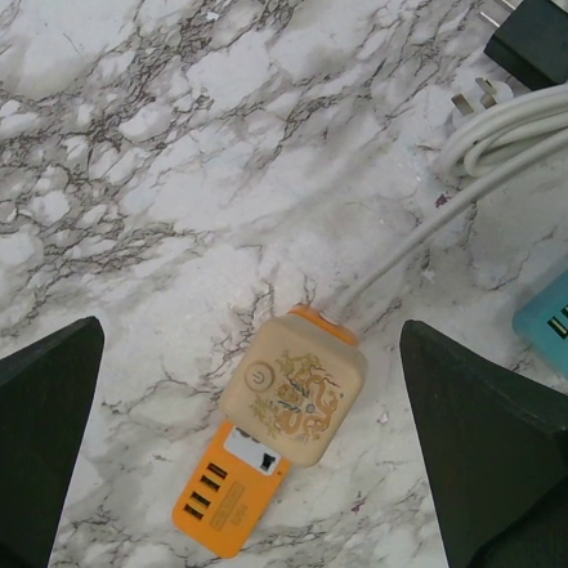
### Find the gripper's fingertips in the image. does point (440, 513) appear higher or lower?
lower

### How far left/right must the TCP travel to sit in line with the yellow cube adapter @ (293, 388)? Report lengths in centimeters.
1.6cm right

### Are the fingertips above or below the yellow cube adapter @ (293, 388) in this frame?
above

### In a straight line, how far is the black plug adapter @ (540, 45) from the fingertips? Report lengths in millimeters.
~246mm

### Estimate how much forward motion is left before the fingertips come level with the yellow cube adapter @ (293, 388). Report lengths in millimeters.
~28mm

